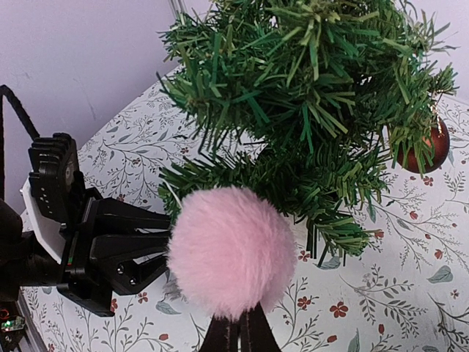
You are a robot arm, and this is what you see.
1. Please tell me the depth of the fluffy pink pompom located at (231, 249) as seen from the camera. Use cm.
7.5 cm
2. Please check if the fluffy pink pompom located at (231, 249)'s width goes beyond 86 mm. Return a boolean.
false
